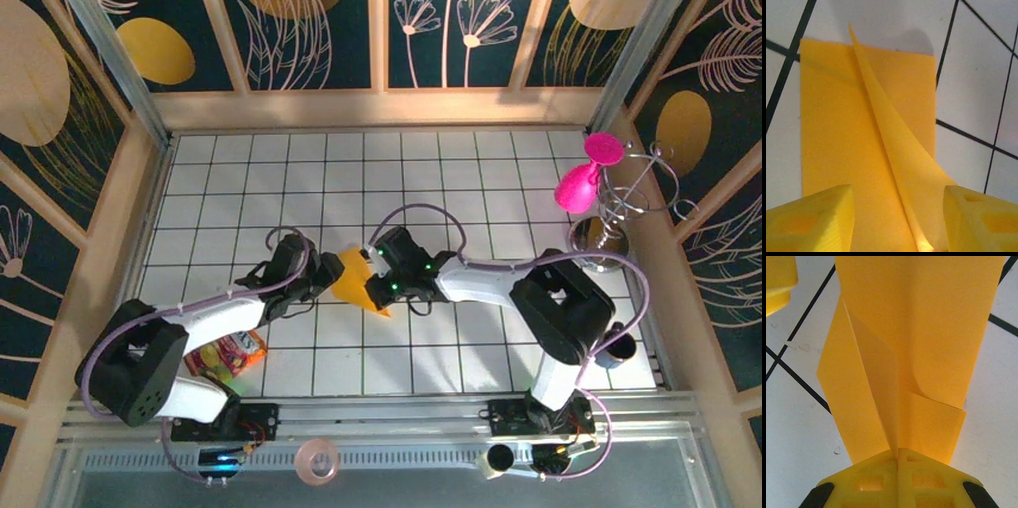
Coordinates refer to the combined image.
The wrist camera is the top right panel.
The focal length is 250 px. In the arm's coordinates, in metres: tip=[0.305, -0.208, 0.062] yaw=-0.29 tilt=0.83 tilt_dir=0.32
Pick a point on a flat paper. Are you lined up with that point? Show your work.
Flat paper: pixel (838, 129)
Spot straight below the gripper: (831, 168)
Error right in the picture ≈ 0.004 m
Error up in the picture ≈ 0.020 m
Picture right, in the arm's axes = (cos(yaw), sin(yaw)) = (cos(-0.29), sin(-0.29)) = (0.958, -0.286)
Picture up, in the arm's axes = (-sin(yaw), cos(yaw)) = (0.286, 0.958)
Move = error right * picture right + error up * picture up = 0.004 * (0.958, -0.286) + 0.020 * (0.286, 0.958) = (0.010, 0.018) m
Target = tip + move = (0.305, -0.208) + (0.010, 0.018) = (0.315, -0.190) m
Distance to move = sqrt(0.010^2 + 0.018^2) = 0.021 m
Lined up (within 0.02 m)? 0.021 >= 0.02, so no
